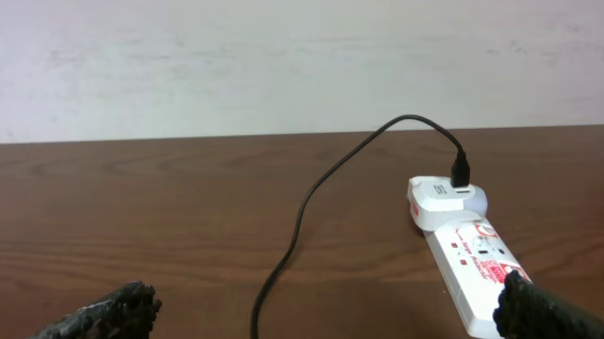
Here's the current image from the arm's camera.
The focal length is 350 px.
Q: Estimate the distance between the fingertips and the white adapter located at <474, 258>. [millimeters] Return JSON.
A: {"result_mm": 255}
